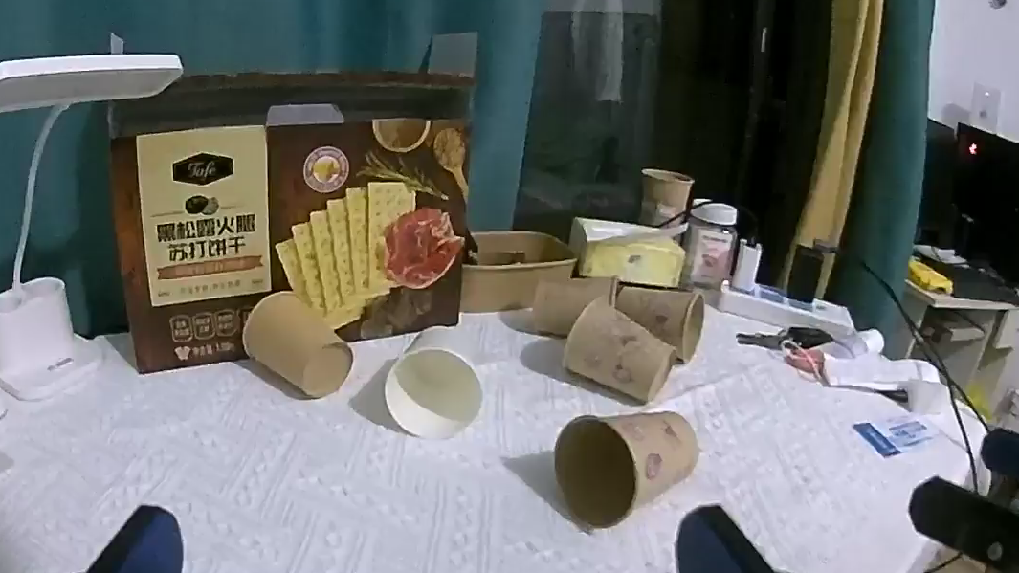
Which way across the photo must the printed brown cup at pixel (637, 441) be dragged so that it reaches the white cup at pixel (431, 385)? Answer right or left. left
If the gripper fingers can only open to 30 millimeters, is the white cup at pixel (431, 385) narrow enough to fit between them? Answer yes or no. no
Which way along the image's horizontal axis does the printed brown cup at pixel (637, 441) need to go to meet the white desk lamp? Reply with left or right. left
